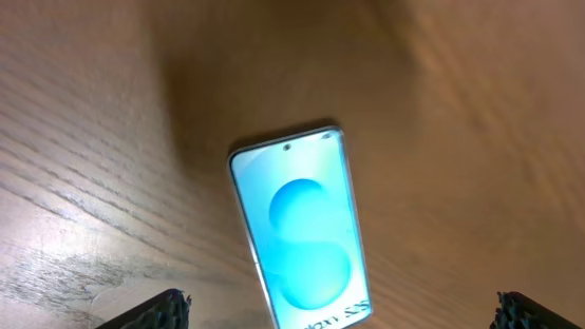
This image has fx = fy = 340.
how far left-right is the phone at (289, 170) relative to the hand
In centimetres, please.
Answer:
left: 3.0
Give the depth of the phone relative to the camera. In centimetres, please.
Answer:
20.7
